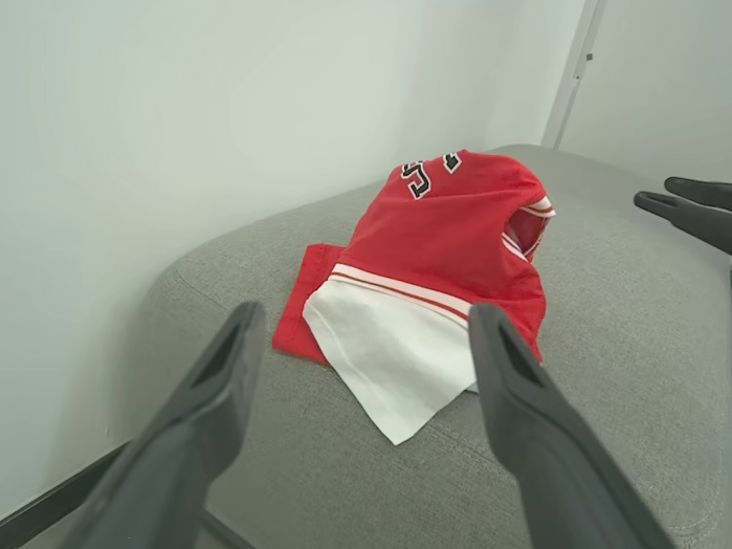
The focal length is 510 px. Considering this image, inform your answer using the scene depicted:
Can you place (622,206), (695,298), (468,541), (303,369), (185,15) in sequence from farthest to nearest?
(622,206) > (695,298) > (185,15) > (303,369) > (468,541)

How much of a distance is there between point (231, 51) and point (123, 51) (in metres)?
0.123

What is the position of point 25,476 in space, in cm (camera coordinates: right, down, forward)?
(-35.7, 21.2, 51.3)

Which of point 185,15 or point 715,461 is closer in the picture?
point 715,461

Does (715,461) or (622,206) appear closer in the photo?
(715,461)

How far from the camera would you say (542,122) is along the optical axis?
57.59 inches

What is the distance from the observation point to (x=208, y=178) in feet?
1.874

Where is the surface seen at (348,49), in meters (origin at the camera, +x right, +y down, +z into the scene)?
(-0.023, -0.294, 0.678)

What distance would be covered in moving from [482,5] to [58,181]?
813mm

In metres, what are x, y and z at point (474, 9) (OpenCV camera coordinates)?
(0.195, -0.472, 0.923)

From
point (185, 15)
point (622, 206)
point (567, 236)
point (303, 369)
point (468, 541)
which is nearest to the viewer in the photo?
point (468, 541)

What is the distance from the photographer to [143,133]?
0.482m

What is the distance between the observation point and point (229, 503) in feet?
1.537

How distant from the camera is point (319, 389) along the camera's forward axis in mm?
398

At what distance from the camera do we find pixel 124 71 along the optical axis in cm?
44.3

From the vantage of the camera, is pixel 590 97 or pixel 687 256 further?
pixel 590 97

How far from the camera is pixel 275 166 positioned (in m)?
0.655

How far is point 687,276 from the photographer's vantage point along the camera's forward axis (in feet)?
2.052

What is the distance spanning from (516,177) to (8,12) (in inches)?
14.69

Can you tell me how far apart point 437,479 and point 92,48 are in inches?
17.00

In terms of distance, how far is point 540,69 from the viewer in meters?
1.343

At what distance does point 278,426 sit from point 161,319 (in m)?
0.158

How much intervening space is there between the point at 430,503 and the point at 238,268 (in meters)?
0.270
